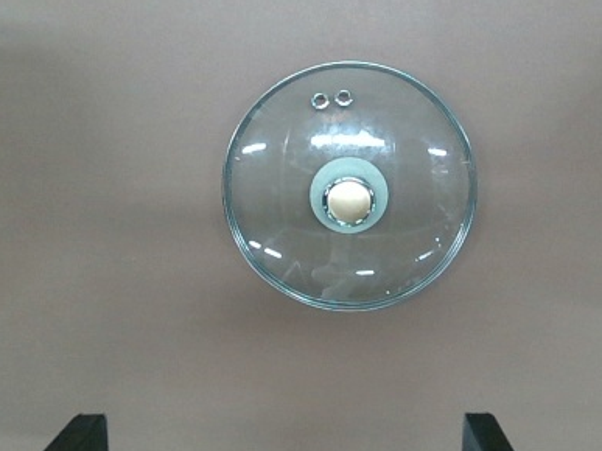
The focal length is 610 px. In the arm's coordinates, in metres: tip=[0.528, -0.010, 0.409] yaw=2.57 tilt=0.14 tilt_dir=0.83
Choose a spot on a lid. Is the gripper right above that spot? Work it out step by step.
Lid: pixel (349, 170)
Where the gripper would land: (323, 170)
Error right in the picture ~ 0.022 m
Error up in the picture ~ 0.000 m
Picture right, in the arm's axes = (cos(yaw), sin(yaw)) = (cos(2.57), sin(2.57)) = (-0.841, 0.541)
Picture up, in the arm's axes = (-sin(yaw), cos(yaw)) = (-0.541, -0.841)
Move = error right * picture right + error up * picture up = 0.022 * (-0.841, 0.541) + 0.000 * (-0.541, -0.841) = (-0.019, 0.012) m
Target = tip + move = (0.528, -0.010) + (-0.019, 0.012) = (0.509, 0.002) m
Length of the move = sqrt((-0.019)**2 + 0.012**2) = 0.022 m
Lined up (within 0.02 m)? 0.022 >= 0.02, so no
